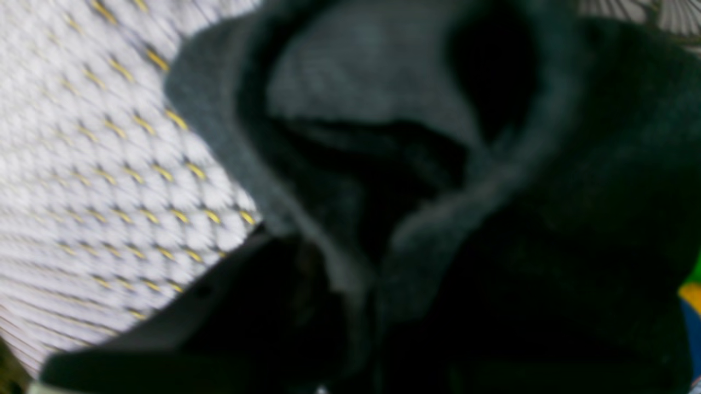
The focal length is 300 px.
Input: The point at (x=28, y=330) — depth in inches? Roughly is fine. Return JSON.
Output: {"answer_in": 13}
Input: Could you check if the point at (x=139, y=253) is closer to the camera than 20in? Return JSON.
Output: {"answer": true}
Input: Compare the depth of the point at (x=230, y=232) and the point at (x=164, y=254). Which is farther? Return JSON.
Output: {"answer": "point at (x=164, y=254)"}
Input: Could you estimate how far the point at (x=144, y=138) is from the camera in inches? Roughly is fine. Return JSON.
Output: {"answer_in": 6}
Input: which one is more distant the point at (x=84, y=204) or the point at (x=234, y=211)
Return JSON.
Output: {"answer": "point at (x=84, y=204)"}
